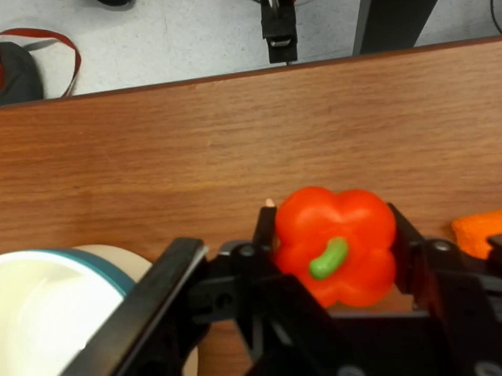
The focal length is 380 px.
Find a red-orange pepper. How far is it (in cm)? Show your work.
Location: (334, 227)
Edge pixels: (278, 247), (390, 247)
Size in pixels = 390 - 278 = 112 px
Real size ≈ 3.9 cm
Distance = focal length × real size / size in pixels = 380 × 3.9 / 112 = 13.2 cm
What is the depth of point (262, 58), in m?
0.950
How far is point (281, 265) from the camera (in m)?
0.128
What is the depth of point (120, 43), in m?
1.014
